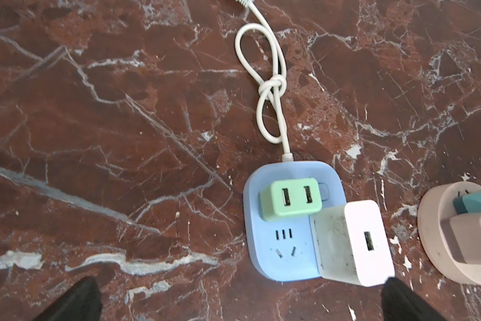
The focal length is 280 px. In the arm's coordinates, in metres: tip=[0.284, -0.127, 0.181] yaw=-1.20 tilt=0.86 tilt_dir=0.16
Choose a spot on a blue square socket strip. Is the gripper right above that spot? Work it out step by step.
Blue square socket strip: at (271, 254)
Going straight down, the gripper lands at: (196, 270)
Offset right in the image ≈ 0.061 m
Offset up in the image ≈ 0.012 m
Image right, in the arm's axes = (cos(yaw), sin(yaw)) = (cos(-1.20), sin(-1.20)) = (0.362, -0.932)
Image up, in the arm's axes = (-sin(yaw), cos(yaw)) = (0.932, 0.362)
Move = offset right * image right + offset up * image up = 0.061 * (0.362, -0.932) + 0.012 * (0.932, 0.362) = (0.033, -0.053) m
Goal = tip + move = (0.284, -0.127) + (0.033, -0.053) = (0.317, -0.180) m
Length of the move = sqrt(0.033^2 + (-0.053)^2) = 0.062 m
Lined up (within 0.02 m)? 0.062 >= 0.02, so no
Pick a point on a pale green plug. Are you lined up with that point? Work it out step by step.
Pale green plug: at (291, 199)
Going straight down, the gripper lands at: (196, 270)
Offset right in the image ≈ 0.064 m
Offset up in the image ≈ 0.049 m
Image right, in the arm's axes = (cos(yaw), sin(yaw)) = (cos(-1.20), sin(-1.20)) = (0.362, -0.932)
Image up, in the arm's axes = (-sin(yaw), cos(yaw)) = (0.932, 0.362)
Move = offset right * image right + offset up * image up = 0.064 * (0.362, -0.932) + 0.049 * (0.932, 0.362) = (0.069, -0.042) m
Goal = tip + move = (0.284, -0.127) + (0.069, -0.042) = (0.353, -0.169) m
Length of the move = sqrt(0.069^2 + (-0.042)^2) = 0.081 m
Lined up (within 0.02 m)? 0.081 >= 0.02, so no
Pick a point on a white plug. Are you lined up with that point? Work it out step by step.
White plug: at (353, 242)
Going straight down, the gripper lands at: (196, 270)
Offset right in the image ≈ 0.105 m
Offset up in the image ≈ 0.019 m
Image right, in the arm's axes = (cos(yaw), sin(yaw)) = (cos(-1.20), sin(-1.20)) = (0.362, -0.932)
Image up, in the arm's axes = (-sin(yaw), cos(yaw)) = (0.932, 0.362)
Move = offset right * image right + offset up * image up = 0.105 * (0.362, -0.932) + 0.019 * (0.932, 0.362) = (0.056, -0.091) m
Goal = tip + move = (0.284, -0.127) + (0.056, -0.091) = (0.340, -0.218) m
Length of the move = sqrt(0.056^2 + (-0.091)^2) = 0.107 m
Lined up (within 0.02 m)? 0.107 >= 0.02, so no
